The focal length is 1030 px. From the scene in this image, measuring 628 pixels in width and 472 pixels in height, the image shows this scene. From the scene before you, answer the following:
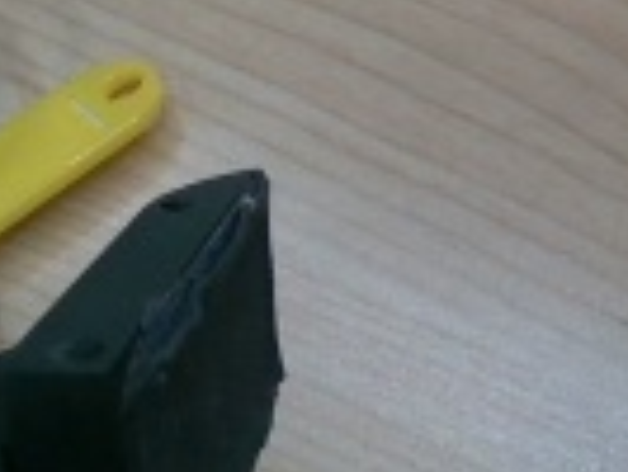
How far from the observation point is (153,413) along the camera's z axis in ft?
0.24

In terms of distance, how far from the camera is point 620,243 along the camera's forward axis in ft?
0.50

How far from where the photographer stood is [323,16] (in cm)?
18.5

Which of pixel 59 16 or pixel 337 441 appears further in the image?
pixel 59 16

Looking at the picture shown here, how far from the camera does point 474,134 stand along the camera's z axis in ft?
0.55

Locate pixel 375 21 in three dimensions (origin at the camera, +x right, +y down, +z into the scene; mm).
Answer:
(11, -38, 182)

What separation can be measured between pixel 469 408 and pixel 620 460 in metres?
0.02

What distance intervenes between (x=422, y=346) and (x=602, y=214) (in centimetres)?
3.5

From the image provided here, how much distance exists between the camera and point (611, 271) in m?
0.15

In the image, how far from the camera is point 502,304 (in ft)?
0.49

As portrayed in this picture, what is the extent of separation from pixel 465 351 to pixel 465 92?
0.05 metres

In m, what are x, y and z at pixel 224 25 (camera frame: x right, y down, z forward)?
(-0.015, -0.038, 0.188)

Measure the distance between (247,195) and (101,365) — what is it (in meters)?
0.03

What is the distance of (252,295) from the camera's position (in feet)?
0.31

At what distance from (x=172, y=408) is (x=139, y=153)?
10.5 cm

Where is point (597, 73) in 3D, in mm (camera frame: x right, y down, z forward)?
(48, -28, 168)

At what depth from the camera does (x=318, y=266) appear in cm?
15.9

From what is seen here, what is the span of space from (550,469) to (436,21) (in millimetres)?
83

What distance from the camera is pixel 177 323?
7.8 centimetres
